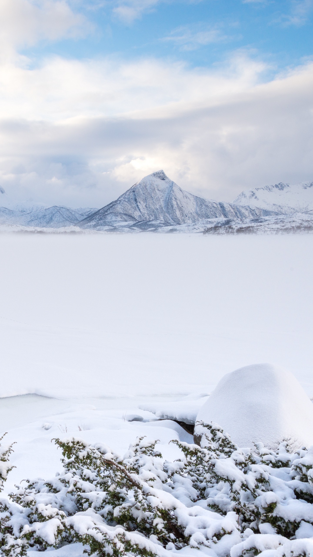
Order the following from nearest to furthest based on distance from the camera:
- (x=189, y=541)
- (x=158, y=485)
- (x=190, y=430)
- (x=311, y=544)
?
(x=311, y=544)
(x=189, y=541)
(x=158, y=485)
(x=190, y=430)

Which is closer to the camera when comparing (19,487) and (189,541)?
(189,541)

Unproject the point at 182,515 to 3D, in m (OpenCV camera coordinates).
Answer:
(0.14, 1.22, 1.87)

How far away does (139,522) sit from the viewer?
1860 mm

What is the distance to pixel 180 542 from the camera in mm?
1852

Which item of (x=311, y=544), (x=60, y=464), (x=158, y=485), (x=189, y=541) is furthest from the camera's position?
(x=60, y=464)

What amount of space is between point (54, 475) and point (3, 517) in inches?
81.8

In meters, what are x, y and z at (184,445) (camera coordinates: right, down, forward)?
(0.19, 1.13, 2.47)

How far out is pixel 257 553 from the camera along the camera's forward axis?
1598mm

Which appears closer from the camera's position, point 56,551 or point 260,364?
point 56,551

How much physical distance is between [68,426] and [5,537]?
397 cm

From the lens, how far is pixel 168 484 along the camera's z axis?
2.44m

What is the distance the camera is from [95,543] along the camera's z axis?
5.24 ft

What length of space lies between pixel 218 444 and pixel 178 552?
0.86m

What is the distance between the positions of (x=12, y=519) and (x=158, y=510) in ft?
2.57

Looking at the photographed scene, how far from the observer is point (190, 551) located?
5.74 feet

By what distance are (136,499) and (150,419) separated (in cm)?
421

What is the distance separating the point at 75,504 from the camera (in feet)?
6.88

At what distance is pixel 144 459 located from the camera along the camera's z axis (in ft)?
7.74

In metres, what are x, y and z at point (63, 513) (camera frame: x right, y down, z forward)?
(-0.48, 1.21, 1.88)

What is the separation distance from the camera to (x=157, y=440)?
250cm

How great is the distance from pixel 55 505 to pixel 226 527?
96 centimetres

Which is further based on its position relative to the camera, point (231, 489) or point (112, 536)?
point (231, 489)
